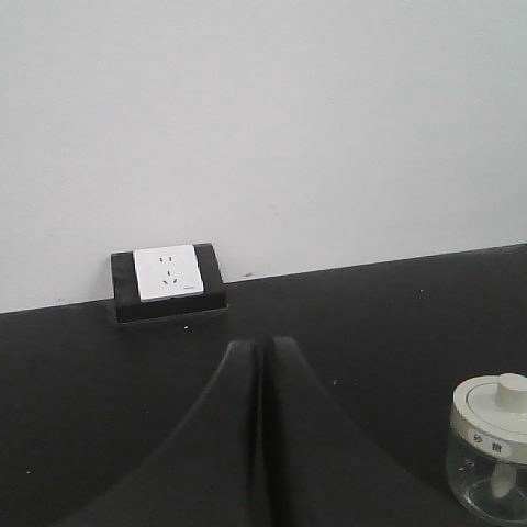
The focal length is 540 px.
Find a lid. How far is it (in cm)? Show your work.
Location: (509, 417)
Edges: (509, 460), (518, 376)
Apparent span = √((518 − 509)² + (460 − 376)²) = 84 px
Physical span ≈ 5.8 cm
Depth = focal length × physical span ÷ apparent span = 540 × 5.8 ÷ 84 = 37.3 cm
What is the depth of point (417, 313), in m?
0.729
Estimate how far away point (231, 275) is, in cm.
85.4
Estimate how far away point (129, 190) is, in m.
0.763
